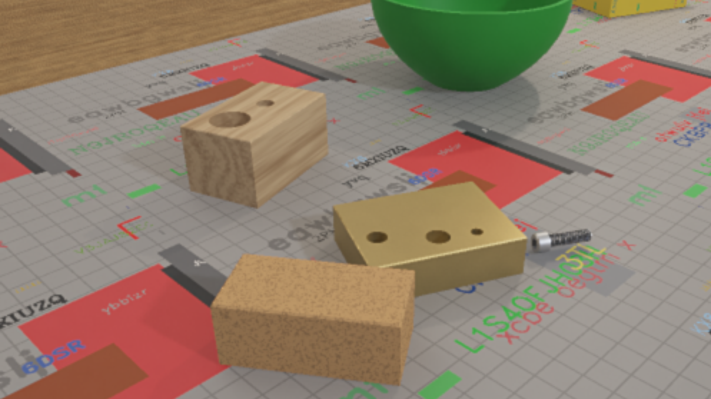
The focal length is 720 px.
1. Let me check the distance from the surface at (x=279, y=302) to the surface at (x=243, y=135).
12cm.
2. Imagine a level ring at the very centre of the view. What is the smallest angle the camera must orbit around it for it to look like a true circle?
61 deg.
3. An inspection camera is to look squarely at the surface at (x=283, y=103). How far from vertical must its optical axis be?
0 deg.
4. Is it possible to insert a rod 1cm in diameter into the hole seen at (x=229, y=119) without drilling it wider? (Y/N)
Y.
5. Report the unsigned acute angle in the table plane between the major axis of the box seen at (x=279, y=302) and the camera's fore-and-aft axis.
77 deg.
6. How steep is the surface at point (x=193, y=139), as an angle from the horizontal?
90 deg.
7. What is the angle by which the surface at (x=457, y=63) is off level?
57 deg.
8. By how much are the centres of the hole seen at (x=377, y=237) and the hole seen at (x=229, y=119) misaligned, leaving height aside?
11cm.
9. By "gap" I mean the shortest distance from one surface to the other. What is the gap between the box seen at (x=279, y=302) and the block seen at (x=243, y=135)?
8cm.
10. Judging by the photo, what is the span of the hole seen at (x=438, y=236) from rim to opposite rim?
1cm.
